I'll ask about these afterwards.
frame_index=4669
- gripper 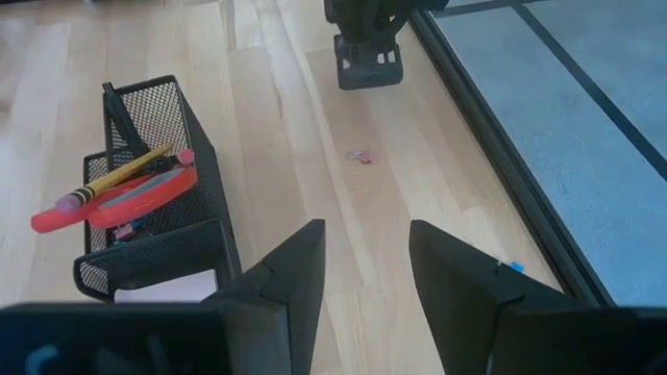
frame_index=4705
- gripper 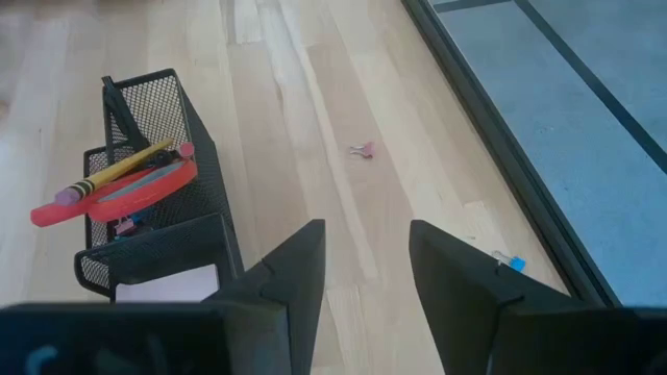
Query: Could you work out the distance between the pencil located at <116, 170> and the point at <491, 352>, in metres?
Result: 0.193
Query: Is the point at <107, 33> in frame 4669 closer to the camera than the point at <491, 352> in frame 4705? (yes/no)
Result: No
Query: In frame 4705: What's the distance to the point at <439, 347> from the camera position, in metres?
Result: 0.084
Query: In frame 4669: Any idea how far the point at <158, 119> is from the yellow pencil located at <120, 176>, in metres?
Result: 0.094
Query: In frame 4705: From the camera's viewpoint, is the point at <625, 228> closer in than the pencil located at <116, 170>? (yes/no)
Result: No
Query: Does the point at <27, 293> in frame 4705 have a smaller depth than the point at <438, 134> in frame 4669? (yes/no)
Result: Yes
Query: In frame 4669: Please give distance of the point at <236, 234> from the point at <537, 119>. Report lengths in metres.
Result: 1.553
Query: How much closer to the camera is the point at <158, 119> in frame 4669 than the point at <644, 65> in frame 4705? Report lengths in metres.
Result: 1.330
